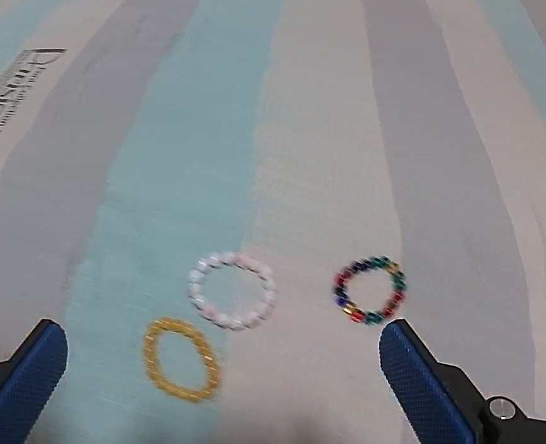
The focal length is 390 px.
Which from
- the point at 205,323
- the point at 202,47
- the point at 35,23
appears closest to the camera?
the point at 205,323

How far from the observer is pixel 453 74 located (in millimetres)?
529

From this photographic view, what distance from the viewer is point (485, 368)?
299 millimetres

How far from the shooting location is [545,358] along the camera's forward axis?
30.2cm

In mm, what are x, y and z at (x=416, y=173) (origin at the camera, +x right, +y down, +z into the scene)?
(160, -53, 411)

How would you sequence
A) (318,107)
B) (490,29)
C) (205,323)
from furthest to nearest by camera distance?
1. (490,29)
2. (318,107)
3. (205,323)

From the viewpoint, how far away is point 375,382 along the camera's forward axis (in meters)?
0.291

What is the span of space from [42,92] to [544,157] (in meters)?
0.712

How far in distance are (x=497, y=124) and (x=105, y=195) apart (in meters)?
0.510

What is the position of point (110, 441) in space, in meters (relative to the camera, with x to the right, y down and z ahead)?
(-0.122, 0.173, 0.251)

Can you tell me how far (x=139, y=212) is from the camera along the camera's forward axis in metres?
0.360

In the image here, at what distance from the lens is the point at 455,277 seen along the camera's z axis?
34.4 centimetres

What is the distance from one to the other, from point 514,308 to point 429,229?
0.123 m

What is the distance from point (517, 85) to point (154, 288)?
631 mm

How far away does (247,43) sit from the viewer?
530 millimetres

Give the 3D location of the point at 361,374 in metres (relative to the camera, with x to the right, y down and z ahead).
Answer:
(0.074, 0.123, 0.294)

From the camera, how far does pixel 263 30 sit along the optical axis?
55.5 cm

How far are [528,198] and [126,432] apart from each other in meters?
0.489

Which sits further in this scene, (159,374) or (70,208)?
(70,208)

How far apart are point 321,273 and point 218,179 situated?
13.9 centimetres

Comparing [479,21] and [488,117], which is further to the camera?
[479,21]

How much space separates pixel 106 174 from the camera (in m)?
0.383

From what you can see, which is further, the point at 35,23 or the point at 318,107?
the point at 35,23
